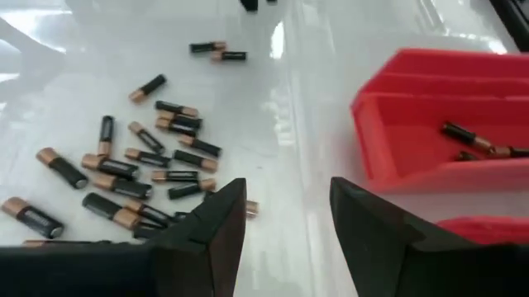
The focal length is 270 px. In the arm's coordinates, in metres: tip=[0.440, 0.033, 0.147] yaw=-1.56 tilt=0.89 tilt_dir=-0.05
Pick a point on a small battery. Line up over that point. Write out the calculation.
Small battery: at (17, 207)
Where the gripper would land: (262, 250)
Gap right in the picture ~ -0.202 m
Gap up in the picture ~ 0.026 m
Picture right, in the arm's axes = (cos(yaw), sin(yaw)) = (cos(-1.56), sin(-1.56)) = (0.011, -1.000)
Picture up, in the arm's axes = (-sin(yaw), cos(yaw)) = (1.000, 0.011)
Move = gap right * picture right + gap up * picture up = -0.202 * (0.011, -1.000) + 0.026 * (1.000, 0.011) = (0.024, 0.202) m
Goal = tip + move = (0.440, 0.033) + (0.024, 0.202) = (0.464, 0.235) m
Length of the move = sqrt(0.024**2 + 0.202**2) = 0.203 m
Lined up before moving (within 0.02 m)? 0.203 >= 0.02, so no
